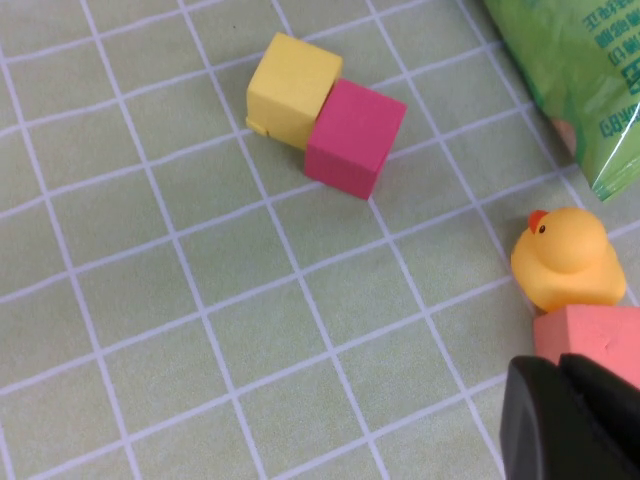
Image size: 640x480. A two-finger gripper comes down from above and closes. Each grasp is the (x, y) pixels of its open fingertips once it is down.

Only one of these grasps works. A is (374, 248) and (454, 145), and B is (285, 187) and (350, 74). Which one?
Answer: B

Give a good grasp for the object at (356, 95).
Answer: [[290, 186], [352, 79]]

